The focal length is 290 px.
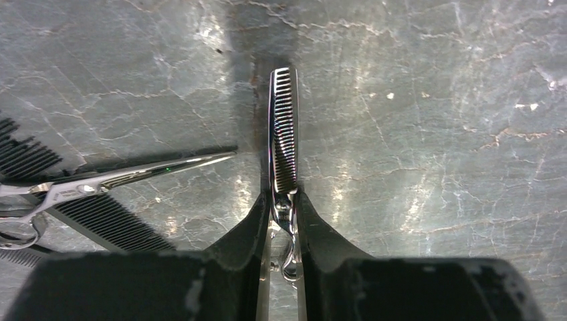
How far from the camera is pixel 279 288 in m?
0.218

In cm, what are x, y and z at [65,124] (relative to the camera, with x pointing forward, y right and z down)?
(11.7, -9.1, -1.5)

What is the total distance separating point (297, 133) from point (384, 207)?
0.230 ft

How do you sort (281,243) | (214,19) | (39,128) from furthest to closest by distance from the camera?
(281,243)
(39,128)
(214,19)

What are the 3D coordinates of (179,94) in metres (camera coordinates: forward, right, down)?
(0.110, -0.041, -0.026)

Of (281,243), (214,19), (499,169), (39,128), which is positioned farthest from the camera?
(281,243)

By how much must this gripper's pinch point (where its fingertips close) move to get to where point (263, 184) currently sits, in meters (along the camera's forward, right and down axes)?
(-0.006, -0.010, -0.007)

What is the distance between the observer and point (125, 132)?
0.395 ft

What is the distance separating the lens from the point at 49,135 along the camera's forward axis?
0.395ft

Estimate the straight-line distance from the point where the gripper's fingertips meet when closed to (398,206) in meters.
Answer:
0.062

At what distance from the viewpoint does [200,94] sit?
110 millimetres

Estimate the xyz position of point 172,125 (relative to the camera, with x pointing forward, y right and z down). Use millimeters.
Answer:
(119, -48, -15)

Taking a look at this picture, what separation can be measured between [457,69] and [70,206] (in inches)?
7.45

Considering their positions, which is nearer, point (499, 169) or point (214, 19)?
point (214, 19)

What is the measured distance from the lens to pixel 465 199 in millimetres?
155

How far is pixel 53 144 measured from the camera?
0.406 feet

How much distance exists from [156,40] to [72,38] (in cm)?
2.7

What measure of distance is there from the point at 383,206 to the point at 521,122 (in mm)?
72

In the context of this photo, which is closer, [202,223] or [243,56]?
[243,56]

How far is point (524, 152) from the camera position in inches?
5.27

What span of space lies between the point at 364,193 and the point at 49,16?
0.469 feet

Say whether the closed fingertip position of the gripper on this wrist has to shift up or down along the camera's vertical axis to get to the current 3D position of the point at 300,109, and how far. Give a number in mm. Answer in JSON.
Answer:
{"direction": "up", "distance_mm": 39}

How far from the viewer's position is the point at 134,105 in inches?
4.42

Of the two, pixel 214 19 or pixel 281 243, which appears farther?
pixel 281 243

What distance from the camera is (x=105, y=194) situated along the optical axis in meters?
0.145

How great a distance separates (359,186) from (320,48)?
74 mm

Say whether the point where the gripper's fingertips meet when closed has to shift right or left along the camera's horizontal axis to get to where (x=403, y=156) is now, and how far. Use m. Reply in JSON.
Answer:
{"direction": "right", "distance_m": 0.055}
